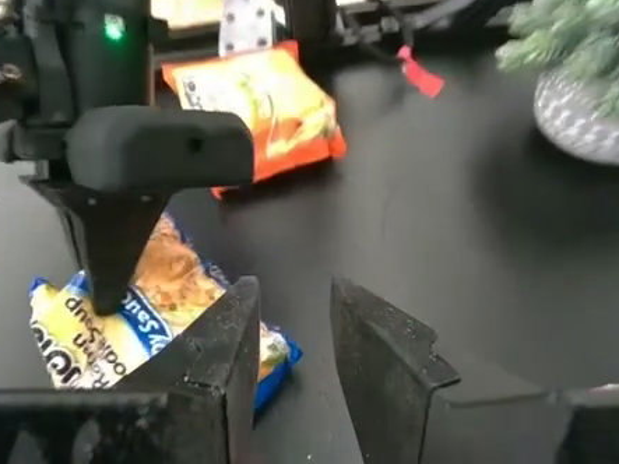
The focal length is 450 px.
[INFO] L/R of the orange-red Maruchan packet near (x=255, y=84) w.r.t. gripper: left
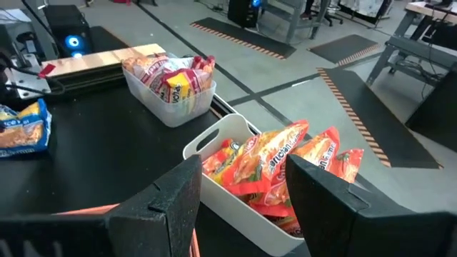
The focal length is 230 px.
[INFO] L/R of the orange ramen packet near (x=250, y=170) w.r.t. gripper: right
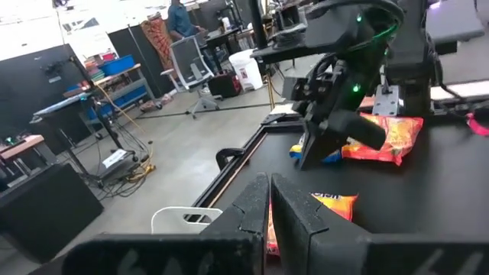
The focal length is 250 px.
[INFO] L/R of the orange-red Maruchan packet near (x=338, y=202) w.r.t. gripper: right
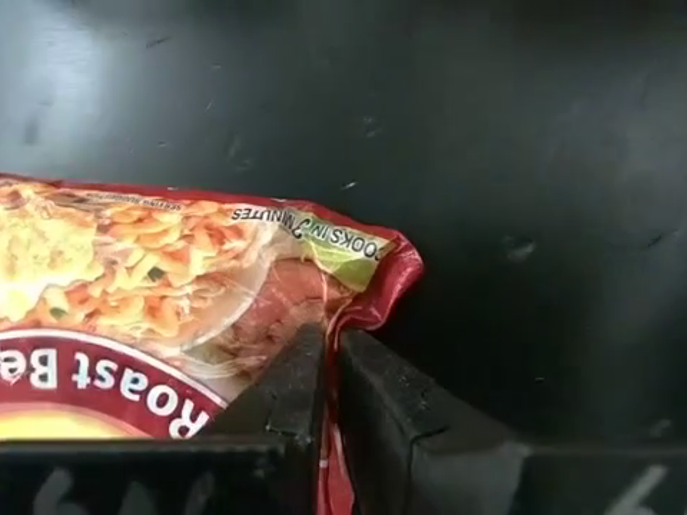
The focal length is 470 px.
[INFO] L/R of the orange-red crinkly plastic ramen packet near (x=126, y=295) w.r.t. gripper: left
